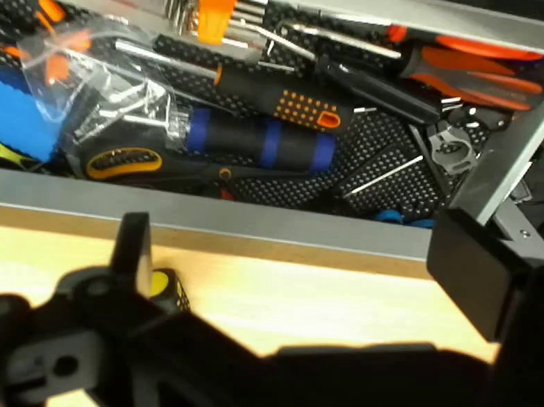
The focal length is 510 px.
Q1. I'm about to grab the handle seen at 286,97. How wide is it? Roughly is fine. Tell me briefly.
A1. Close to 37 mm.

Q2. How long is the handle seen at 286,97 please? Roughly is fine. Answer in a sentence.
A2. It comes to about 124 mm.

